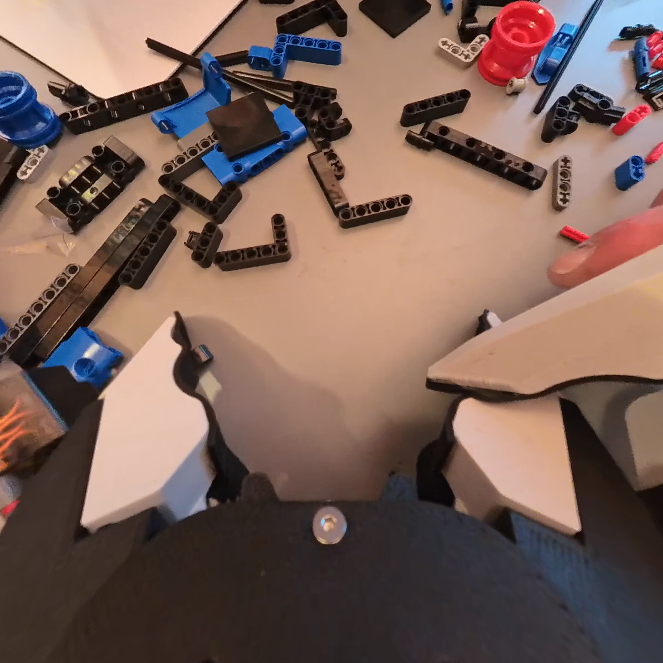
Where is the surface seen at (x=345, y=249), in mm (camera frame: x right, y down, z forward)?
(8, -44, 148)

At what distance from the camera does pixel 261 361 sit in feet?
0.453

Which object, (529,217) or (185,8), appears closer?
(529,217)

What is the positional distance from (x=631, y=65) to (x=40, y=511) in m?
0.324

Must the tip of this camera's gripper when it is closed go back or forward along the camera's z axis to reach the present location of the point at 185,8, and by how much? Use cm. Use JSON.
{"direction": "forward", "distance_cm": 2.2}

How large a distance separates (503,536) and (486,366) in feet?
0.132

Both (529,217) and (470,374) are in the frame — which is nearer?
(470,374)

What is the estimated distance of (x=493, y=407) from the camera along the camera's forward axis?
0.076 metres

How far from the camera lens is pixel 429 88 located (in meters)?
0.165

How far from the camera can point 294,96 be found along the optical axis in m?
0.161

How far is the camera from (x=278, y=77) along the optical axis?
0.547 feet

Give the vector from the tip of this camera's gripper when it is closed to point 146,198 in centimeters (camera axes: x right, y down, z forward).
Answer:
(-10.3, -5.9, 0.3)

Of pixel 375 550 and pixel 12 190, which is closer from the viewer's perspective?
pixel 375 550

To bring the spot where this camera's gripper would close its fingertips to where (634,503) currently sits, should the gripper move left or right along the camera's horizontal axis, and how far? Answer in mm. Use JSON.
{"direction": "right", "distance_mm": 61}

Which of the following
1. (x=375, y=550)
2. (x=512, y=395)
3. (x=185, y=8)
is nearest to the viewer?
(x=375, y=550)

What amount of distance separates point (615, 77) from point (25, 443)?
0.331m

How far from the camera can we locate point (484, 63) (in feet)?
0.529

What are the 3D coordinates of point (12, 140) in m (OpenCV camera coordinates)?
(-0.173, -0.104, 0.151)

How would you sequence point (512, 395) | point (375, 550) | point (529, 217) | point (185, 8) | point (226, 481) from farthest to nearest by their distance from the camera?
point (185, 8) → point (529, 217) → point (226, 481) → point (512, 395) → point (375, 550)

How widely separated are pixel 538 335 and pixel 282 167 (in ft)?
0.496

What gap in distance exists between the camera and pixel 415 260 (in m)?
0.147

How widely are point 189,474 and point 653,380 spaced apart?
103mm

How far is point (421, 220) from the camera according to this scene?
5.93 inches

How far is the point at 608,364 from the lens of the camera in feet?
0.198

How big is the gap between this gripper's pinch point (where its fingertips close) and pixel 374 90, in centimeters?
13.1

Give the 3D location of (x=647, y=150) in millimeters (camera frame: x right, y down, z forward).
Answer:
(177, -101, 155)

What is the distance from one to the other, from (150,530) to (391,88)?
0.226 metres
